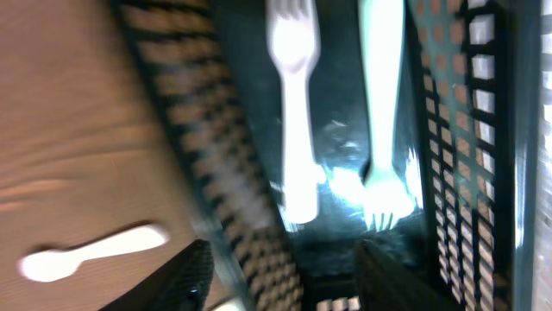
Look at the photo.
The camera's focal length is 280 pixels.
Judging by the camera view, is the fork at 291,21 within 9 cm of the gripper's fingertips, straight-line?
A. Yes
B. No
B
Direction check: does moving the white spoon at 50,264 to the fork at 291,21 mean going left or right in the image?
A. right
B. left
A
depth check: moving the fork at 291,21 to the white spoon at 50,264, does it go closer to the camera or farther from it?
A. farther
B. closer
A
If the robot picked up the white spoon at 50,264, which way would it have to carry it in the image to reach the fork at 291,21, down or up?
A. down
B. up
B
